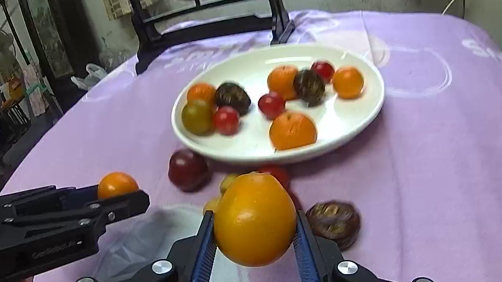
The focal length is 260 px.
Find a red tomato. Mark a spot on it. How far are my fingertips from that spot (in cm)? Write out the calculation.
Where the fingertips would meet: at (258, 223), depth ≈ 12.9 cm
Red tomato: at (227, 118), depth ≈ 28.4 cm
Ahead = object depth - fingertip depth = 28.4 - 12.9 = 15.5 cm
Right of the fingertips ≈ -3.2 cm
Down from the fingertips ≈ -7.3 cm
Distance = √(ahead² + right² + down²) = √(15.5² + (-3.2)² + (-7.3)²) = 17.4 cm
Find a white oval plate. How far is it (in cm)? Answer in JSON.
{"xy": [340, 120], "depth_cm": 27.6}
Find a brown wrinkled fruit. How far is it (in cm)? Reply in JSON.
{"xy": [333, 220], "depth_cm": 17.6}
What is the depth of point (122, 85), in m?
0.527
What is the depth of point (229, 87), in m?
0.306
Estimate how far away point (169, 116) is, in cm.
37.2
